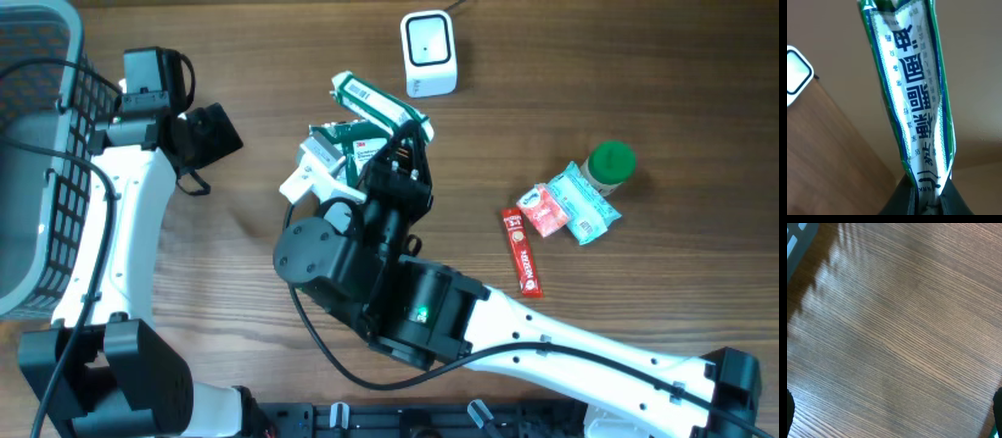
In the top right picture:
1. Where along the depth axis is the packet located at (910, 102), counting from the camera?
7.2 cm
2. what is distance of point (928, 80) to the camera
6.9 cm
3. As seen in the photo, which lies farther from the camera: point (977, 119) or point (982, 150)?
point (982, 150)
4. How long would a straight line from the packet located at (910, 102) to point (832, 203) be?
60.1 cm
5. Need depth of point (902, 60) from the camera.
6.9 cm
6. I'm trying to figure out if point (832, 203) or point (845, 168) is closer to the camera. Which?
point (832, 203)
